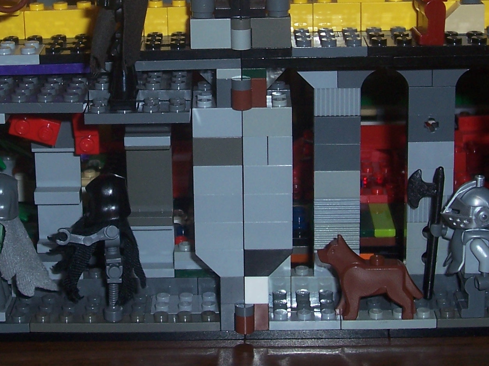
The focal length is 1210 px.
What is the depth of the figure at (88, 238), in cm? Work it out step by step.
Opposite edges: (91, 179), (117, 306)
Actual size ≈ 4.3 cm
Size in the image = √((117 − 91)² + (306 − 179)²) = 130 px
Depth = focal length × actual size / size in the image = 1210 × 4.3 / 130 = 40.0 cm
